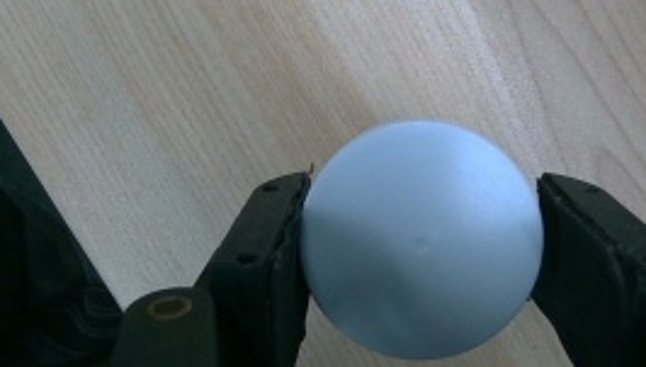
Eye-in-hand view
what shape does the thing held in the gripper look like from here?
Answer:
It looks round.
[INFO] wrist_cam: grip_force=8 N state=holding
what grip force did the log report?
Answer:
The log reported a grip force of 8 N.
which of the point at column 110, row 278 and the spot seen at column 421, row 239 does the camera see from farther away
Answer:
the point at column 110, row 278
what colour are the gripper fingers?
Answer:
Black or very dark
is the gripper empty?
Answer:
No, it's holding something.
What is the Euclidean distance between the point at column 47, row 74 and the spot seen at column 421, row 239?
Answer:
0.115 m
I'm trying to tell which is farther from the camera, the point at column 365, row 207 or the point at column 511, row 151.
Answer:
the point at column 511, row 151
